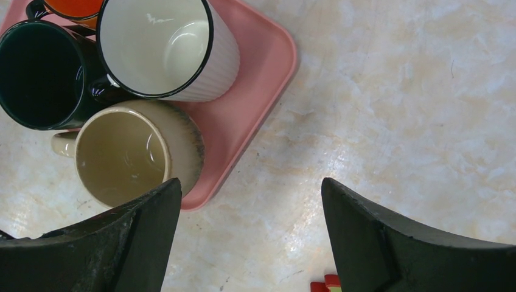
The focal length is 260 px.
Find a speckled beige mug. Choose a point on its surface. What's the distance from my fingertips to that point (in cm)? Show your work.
Where the fingertips would meet: at (251, 184), depth ≈ 14.9 cm
Speckled beige mug: at (135, 147), depth ≈ 25.1 cm
Ahead = object depth - fingertip depth = 25.1 - 14.9 = 10.2 cm
Right of the fingertips ≈ -11.4 cm
Down from the fingertips ≈ -2.1 cm
Straight-line distance = sqrt(ahead^2 + right^2 + down^2) = sqrt(10.2^2 + (-11.4)^2 + (-2.1)^2) = 15.4 cm
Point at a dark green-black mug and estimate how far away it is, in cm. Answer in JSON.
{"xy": [52, 72], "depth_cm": 24.7}
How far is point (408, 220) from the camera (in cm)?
9.0
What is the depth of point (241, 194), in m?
0.29
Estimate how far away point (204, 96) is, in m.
0.23
